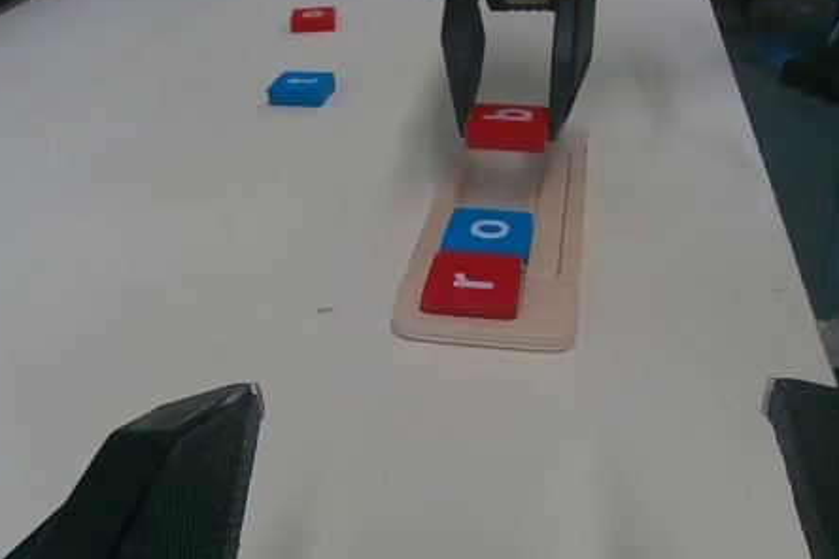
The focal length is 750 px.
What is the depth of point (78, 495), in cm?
6.9
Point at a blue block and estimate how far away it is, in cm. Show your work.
Pixel: (497, 231)
Opposite edges: (448, 225), (532, 238)
Size in the image = √((532 - 448)² + (238 - 225)²) = 85 px
Actual size ≈ 3.4 cm
Distance = focal length · actual size / size in the image = 750 · 3.4 / 85 = 30.0 cm
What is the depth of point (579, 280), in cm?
27.2
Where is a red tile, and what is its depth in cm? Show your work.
Pixel: (473, 286)
Opposite edges: (428, 281), (520, 288)
Size in the image = √((520 - 428)² + (288 - 281)²) = 92 px
Actual size ≈ 3.3 cm
Distance = focal length · actual size / size in the image = 750 · 3.3 / 92 = 26.9 cm
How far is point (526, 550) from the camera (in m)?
0.18
